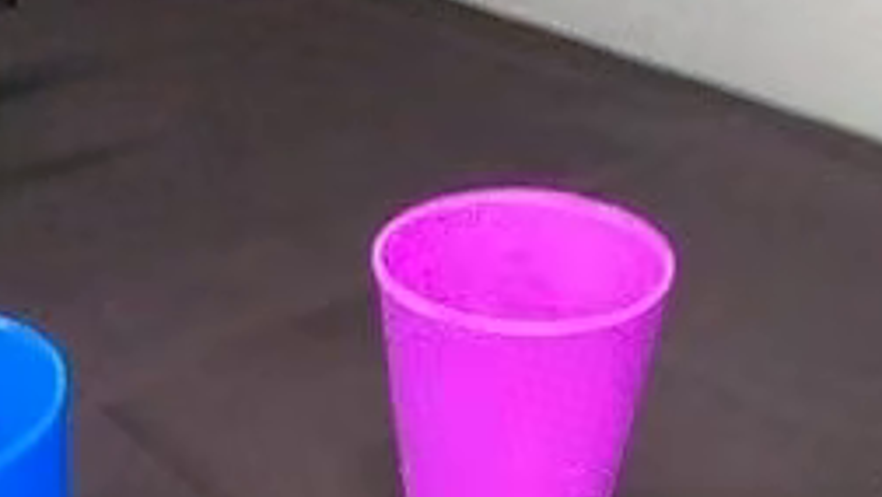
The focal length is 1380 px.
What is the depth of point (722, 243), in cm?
47.3
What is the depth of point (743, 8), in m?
0.89
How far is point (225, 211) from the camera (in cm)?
50.8
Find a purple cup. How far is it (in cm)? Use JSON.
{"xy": [519, 393], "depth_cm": 28.0}
